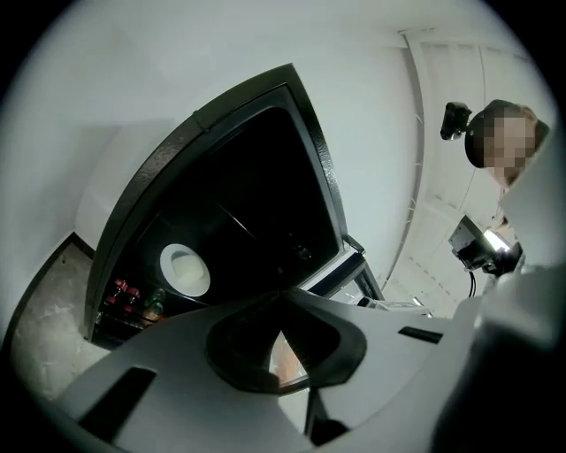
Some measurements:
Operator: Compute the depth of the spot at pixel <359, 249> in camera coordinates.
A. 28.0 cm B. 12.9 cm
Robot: A.
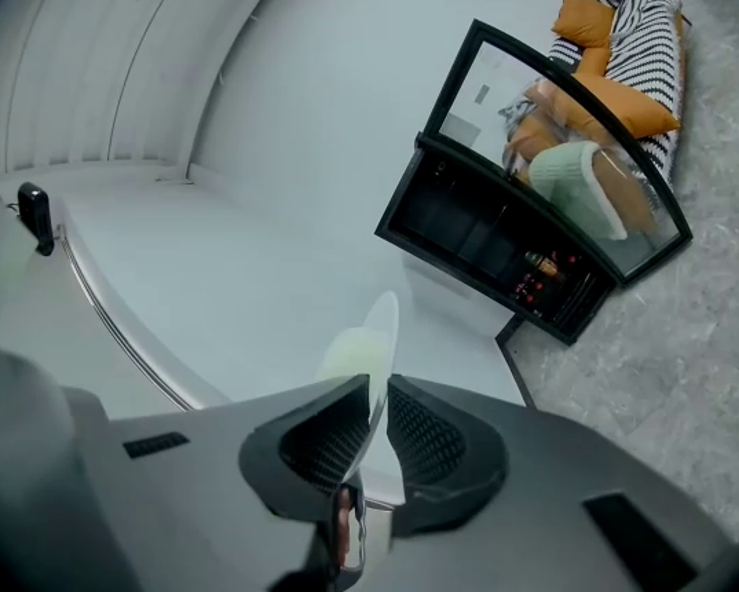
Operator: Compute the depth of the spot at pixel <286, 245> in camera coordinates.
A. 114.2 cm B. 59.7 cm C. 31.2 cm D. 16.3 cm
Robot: A.
